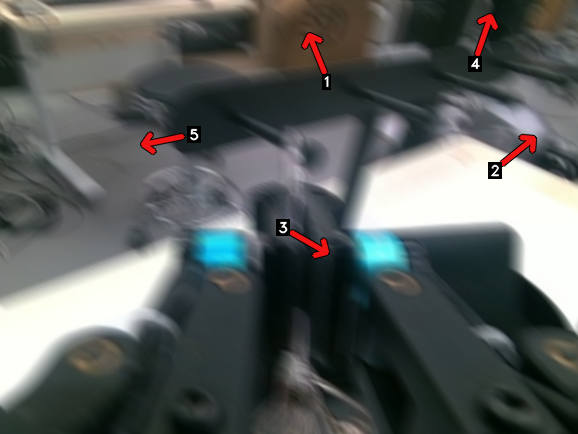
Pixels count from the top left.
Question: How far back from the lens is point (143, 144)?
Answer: 5.9 ft

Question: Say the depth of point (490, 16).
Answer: 11.3 ft

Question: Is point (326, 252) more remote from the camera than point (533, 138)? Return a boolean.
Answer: false

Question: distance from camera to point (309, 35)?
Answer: 7.7 ft

